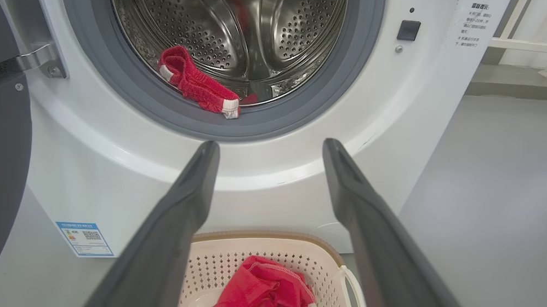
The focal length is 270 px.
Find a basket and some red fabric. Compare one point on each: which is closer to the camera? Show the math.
Basket: at (220, 250), depth ≈ 44.1 cm
Red fabric: at (200, 88), depth ≈ 39.0 cm
Compare the depths: 39.0 < 44.1
Closer to the camera: red fabric
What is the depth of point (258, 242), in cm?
44.1
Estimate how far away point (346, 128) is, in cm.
36.9
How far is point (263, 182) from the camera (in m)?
0.406
